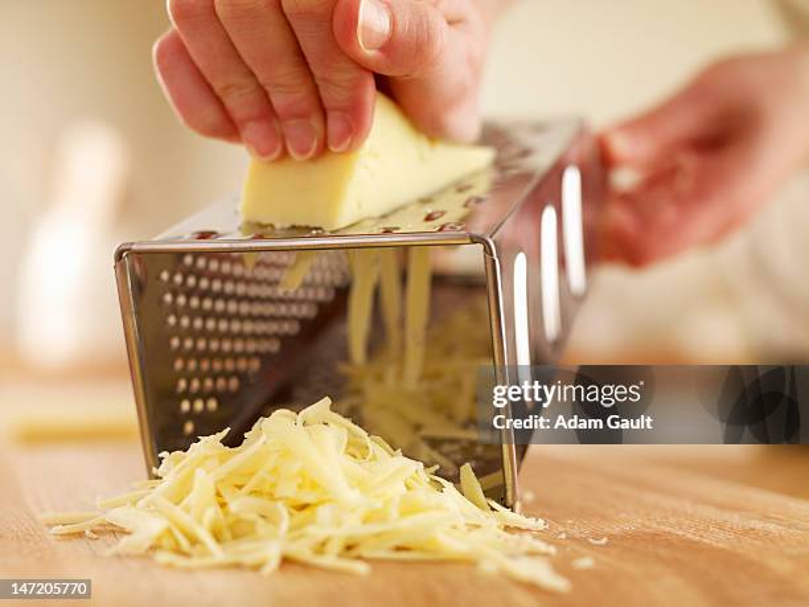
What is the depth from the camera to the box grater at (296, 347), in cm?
43.7
